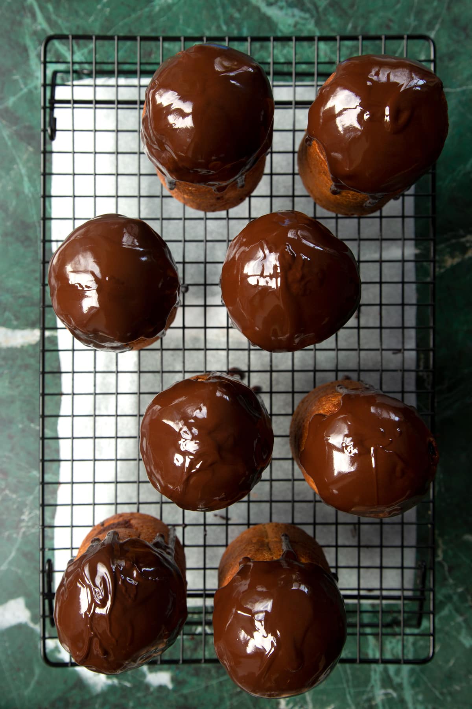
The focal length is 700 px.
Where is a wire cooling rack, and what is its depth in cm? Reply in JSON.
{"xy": [209, 342], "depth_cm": 48.6}
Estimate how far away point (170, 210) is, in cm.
48.1
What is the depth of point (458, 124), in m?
0.502
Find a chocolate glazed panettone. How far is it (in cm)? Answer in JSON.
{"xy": [277, 612], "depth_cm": 37.0}
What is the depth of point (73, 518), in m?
0.484
